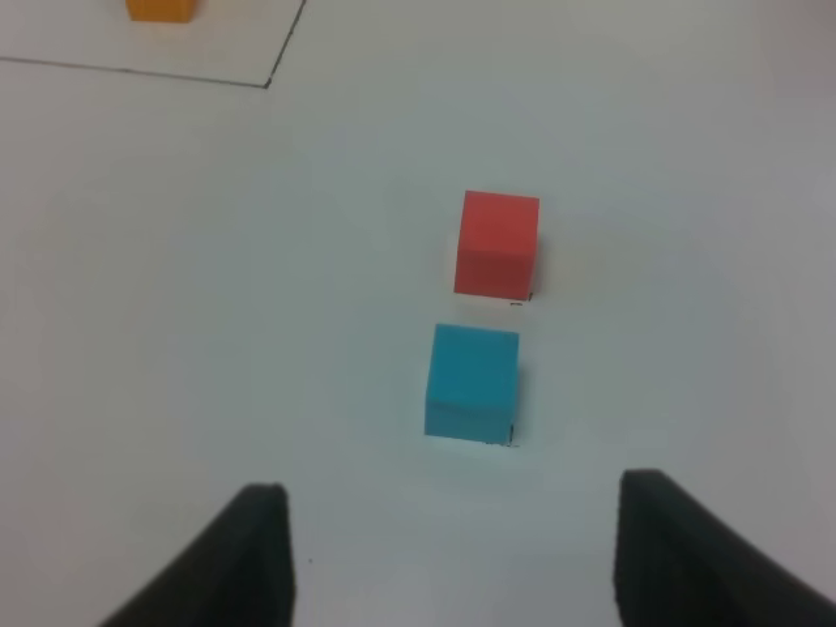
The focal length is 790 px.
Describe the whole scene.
A red block and a blue block sit near each other in the middle of a pale, smooth surface, with the blue one closer to the gripper. Part of an orange block shows at the top left, near thin dark lines that meet at a corner. Two blurry dark gripper fingers reach in from the bottom of the view.

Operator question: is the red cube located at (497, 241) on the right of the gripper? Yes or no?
yes

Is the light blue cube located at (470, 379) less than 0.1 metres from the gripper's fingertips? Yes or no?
no

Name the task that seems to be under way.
Picking up or arranging coloured blocks.

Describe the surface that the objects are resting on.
It is a smooth, pale grey or whitish surface with thin dark lines at the upper left.

